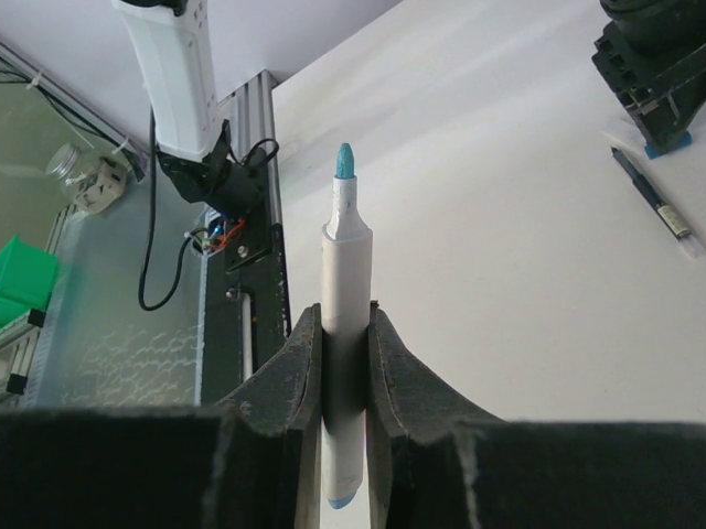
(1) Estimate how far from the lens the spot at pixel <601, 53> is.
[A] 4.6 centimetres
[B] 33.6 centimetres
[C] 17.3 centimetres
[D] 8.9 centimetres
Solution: B
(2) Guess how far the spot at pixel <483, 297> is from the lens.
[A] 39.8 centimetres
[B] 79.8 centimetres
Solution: A
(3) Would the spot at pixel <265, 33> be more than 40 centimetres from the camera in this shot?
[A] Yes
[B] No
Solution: A
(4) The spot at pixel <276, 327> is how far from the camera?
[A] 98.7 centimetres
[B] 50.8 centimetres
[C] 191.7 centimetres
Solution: B
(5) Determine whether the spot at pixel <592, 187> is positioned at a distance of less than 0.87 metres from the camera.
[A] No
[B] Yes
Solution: B
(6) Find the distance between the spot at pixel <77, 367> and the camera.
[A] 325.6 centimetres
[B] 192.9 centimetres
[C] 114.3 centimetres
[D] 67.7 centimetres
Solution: D
